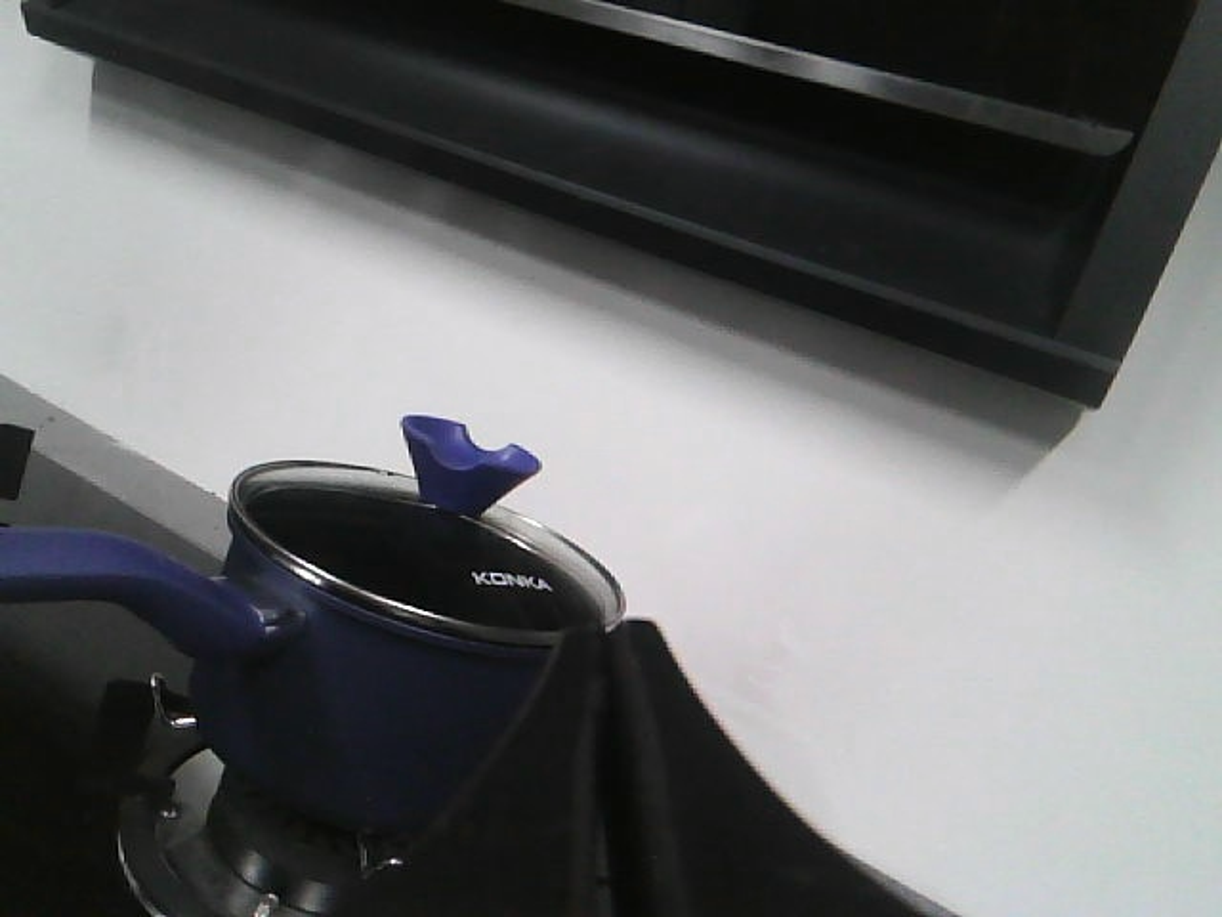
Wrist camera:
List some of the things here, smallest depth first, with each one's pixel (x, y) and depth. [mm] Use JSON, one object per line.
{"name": "dark blue cooking pot", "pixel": [367, 639], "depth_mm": 336}
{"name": "black wall shelf", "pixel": [1035, 262], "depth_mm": 513}

